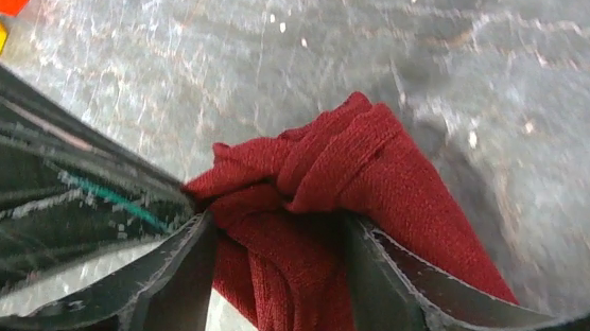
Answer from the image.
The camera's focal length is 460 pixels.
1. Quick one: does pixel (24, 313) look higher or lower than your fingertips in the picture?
lower
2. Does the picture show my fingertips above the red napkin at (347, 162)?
no
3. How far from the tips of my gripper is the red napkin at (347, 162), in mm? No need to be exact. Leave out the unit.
35
